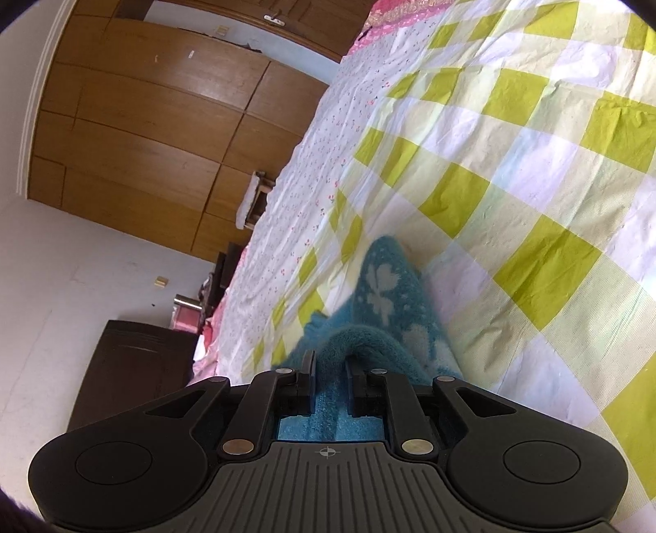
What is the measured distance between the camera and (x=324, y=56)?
207.6 cm

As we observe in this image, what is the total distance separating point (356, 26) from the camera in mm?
1928

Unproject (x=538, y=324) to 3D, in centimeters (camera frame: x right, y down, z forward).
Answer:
(11.5, 2.2, 13.9)

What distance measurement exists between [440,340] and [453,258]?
77mm

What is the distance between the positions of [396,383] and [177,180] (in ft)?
7.811

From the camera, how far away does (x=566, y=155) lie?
14.1cm

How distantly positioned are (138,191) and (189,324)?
121.6 centimetres

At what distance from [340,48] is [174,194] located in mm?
1839

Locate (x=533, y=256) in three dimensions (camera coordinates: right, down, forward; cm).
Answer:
(12.4, -1.7, 15.6)

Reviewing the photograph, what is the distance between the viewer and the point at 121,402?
1128 millimetres

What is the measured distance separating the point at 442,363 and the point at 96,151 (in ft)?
8.663

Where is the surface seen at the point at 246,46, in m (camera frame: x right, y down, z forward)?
(-0.577, -1.662, 1.610)

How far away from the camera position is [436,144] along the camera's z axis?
10.54 inches

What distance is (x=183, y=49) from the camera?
143.9 centimetres

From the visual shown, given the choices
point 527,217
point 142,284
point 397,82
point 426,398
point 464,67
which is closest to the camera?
point 426,398

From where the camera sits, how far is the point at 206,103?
5.642 feet

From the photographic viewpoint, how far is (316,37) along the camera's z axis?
1.956 m

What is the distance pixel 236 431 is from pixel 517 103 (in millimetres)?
281

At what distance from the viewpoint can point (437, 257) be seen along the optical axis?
0.233 m

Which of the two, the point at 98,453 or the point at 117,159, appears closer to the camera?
the point at 98,453

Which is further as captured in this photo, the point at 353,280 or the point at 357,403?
the point at 353,280

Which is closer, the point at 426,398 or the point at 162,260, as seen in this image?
the point at 426,398

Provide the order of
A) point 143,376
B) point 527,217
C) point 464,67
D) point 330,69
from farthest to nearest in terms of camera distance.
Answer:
point 330,69
point 143,376
point 464,67
point 527,217
